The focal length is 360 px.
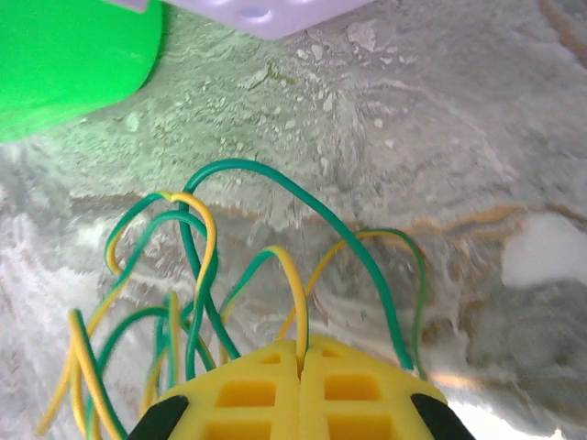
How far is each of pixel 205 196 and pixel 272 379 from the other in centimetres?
9.5

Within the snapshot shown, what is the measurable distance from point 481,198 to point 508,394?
49mm

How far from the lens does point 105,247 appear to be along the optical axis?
0.647 feet

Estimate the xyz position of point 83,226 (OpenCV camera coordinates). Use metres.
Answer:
(-0.131, 0.004, 0.220)

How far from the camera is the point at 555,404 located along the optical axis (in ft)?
0.27

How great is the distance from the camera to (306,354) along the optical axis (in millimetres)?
79

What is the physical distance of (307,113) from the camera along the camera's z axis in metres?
0.12

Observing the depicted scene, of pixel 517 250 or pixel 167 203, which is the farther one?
pixel 167 203

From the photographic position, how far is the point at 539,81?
7.9cm

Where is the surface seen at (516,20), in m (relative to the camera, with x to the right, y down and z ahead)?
(0.050, -0.045, 0.081)

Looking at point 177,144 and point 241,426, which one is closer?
point 241,426

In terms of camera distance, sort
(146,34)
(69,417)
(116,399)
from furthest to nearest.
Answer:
(69,417), (116,399), (146,34)

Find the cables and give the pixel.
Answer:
(197, 247)

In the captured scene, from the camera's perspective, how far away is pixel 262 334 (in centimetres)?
13.7

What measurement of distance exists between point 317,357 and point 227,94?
0.335 feet

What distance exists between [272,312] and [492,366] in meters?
0.07

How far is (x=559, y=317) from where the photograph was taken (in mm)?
80

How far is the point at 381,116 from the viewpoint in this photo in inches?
4.00
